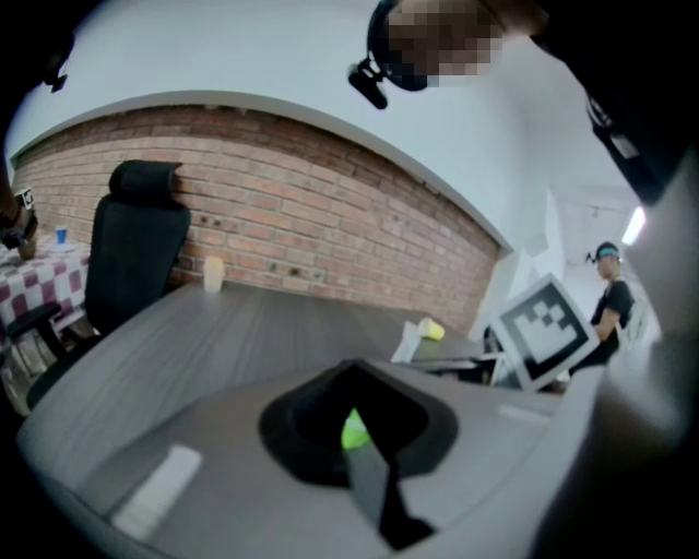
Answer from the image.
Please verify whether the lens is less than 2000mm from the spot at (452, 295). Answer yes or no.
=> yes
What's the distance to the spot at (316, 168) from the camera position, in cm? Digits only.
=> 55.4
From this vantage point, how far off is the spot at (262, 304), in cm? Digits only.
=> 47.3
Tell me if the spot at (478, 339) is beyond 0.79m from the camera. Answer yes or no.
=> yes
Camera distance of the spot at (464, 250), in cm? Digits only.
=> 92.6
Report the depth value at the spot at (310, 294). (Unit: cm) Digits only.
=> 67.3
